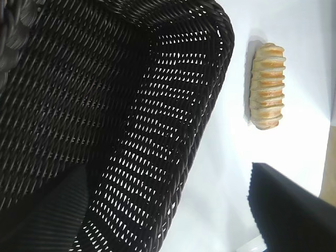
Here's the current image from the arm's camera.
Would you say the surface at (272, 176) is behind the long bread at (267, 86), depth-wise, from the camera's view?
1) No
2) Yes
1
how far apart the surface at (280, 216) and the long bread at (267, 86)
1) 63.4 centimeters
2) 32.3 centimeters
2
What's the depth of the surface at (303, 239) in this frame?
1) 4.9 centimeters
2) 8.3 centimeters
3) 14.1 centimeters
2
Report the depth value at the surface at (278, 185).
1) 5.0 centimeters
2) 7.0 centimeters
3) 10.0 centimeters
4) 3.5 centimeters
3
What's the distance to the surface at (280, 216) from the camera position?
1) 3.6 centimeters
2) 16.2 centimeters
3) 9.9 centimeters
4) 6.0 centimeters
3
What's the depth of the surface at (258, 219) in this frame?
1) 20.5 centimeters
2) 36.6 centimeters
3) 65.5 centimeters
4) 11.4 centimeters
4
